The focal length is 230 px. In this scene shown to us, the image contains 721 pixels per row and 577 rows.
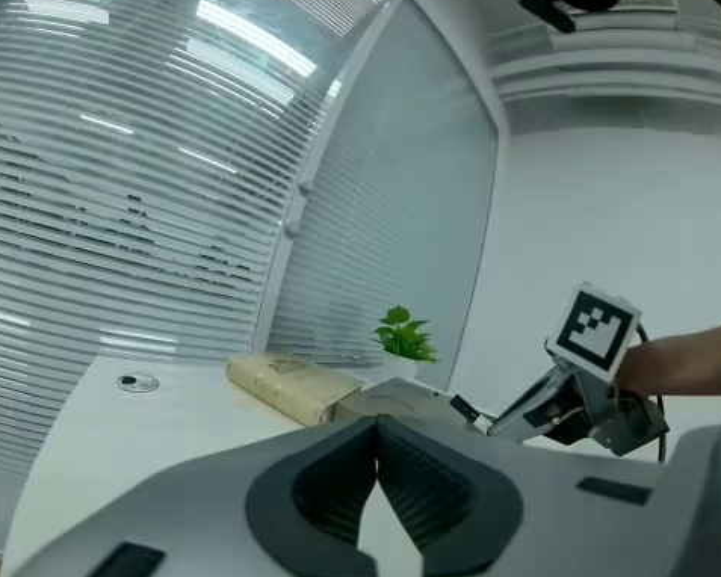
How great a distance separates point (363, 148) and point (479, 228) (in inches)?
36.00

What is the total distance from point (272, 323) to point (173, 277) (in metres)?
0.239

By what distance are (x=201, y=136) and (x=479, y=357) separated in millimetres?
1461

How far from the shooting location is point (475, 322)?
123.1 centimetres

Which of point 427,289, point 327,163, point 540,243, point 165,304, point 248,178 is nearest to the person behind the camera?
point 165,304

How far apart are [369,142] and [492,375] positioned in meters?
1.263

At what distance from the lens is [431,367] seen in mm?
1052

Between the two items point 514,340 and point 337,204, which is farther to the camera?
point 514,340

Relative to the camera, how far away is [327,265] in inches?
24.03

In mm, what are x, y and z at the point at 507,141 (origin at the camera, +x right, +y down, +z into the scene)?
(1060, -1130, 1365)

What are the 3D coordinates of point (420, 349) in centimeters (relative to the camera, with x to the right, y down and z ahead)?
(16.3, 16.5, 58.6)

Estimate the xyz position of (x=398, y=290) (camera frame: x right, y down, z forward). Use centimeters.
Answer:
(13.6, 0.7, 81.4)

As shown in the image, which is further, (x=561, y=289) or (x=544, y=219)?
(x=544, y=219)

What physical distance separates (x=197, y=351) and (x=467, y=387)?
1.304 metres

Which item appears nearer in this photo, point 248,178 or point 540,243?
point 248,178

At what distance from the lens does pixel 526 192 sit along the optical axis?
4.009 ft

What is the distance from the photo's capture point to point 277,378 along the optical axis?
0.356 meters

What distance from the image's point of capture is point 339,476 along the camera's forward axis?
0.226ft

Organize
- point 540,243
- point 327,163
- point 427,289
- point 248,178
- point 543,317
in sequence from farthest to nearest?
1. point 540,243
2. point 543,317
3. point 427,289
4. point 327,163
5. point 248,178

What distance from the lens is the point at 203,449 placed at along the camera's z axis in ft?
0.619

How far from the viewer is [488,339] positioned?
116.3 centimetres

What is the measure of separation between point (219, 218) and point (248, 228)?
0.063 meters

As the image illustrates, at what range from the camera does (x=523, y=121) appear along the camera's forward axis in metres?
1.360
